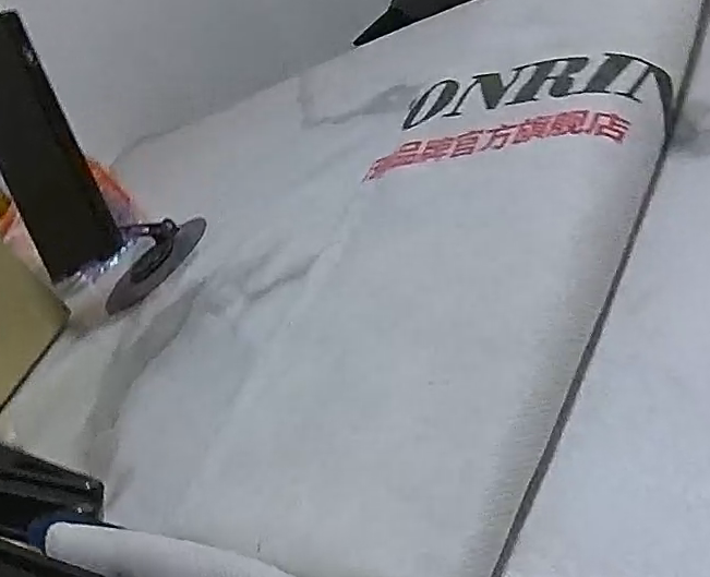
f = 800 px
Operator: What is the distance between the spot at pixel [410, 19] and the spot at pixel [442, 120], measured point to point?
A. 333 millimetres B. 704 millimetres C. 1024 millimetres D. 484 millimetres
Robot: C.
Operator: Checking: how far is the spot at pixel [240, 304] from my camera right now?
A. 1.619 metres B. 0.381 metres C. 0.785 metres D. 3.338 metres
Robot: B.
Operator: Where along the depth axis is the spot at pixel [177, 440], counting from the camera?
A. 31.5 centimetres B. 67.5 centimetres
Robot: A.
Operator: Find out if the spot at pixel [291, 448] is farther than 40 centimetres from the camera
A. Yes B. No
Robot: B.
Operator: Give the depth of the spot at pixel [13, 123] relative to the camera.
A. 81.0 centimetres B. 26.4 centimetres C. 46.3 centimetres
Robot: C.
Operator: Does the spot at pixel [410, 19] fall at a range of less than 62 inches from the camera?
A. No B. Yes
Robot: B.
